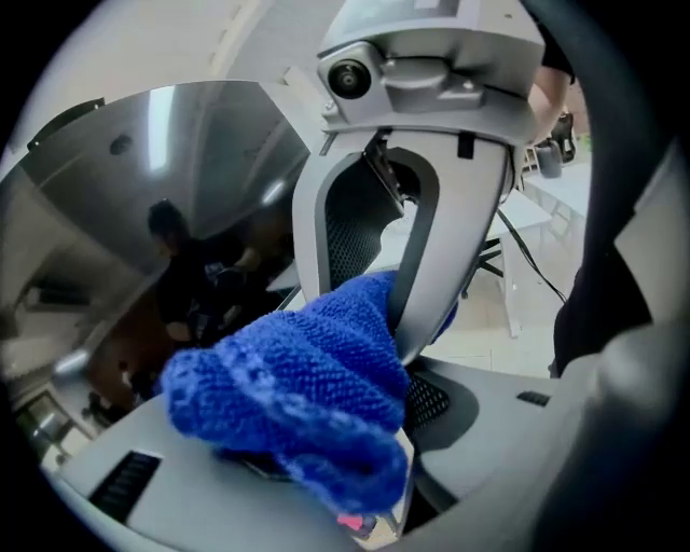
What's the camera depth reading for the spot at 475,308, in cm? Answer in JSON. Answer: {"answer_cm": 101.7}
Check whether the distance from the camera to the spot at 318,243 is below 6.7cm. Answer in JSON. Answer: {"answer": false}
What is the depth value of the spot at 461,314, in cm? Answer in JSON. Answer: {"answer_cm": 104.2}
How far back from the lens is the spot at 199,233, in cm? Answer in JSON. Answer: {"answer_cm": 23.1}
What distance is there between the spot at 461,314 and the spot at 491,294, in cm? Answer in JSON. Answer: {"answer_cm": 31.6}
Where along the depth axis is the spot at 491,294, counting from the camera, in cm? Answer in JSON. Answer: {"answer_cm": 102.8}
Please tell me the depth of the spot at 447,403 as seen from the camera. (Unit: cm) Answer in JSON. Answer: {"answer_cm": 4.3}
